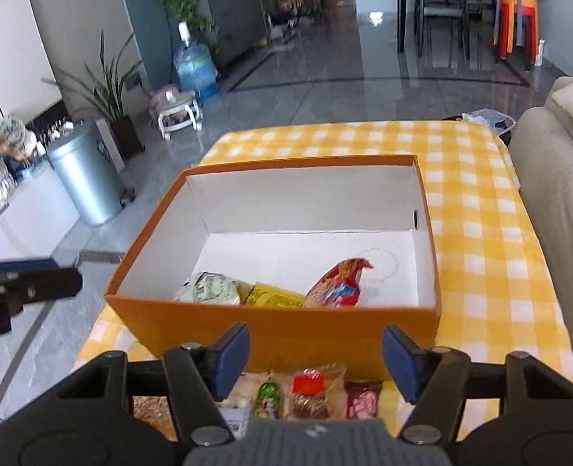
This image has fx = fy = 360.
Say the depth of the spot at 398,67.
2249mm
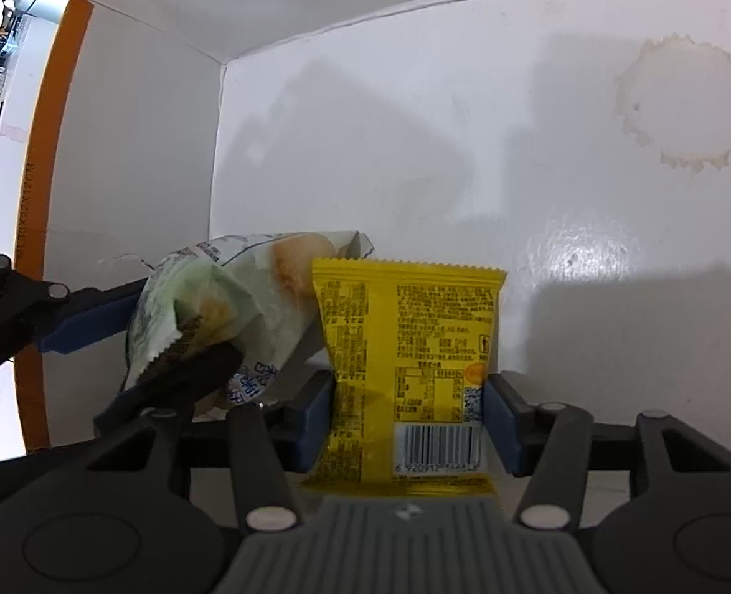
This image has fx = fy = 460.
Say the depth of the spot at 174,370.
125mm
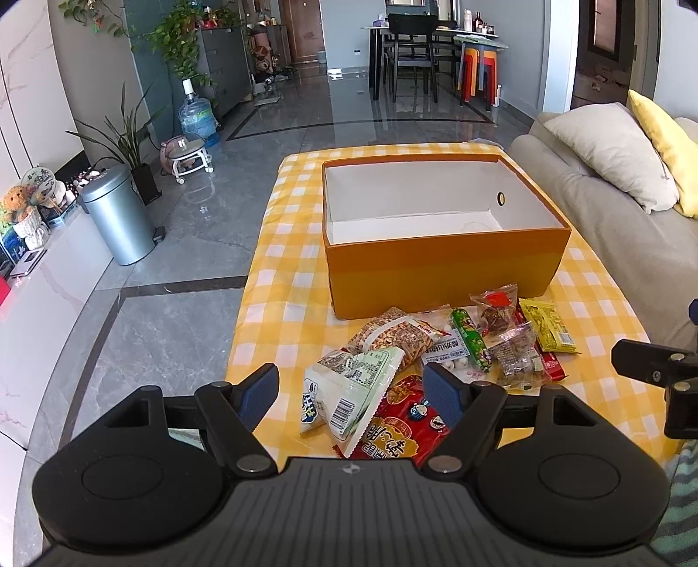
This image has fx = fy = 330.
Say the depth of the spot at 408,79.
3134mm
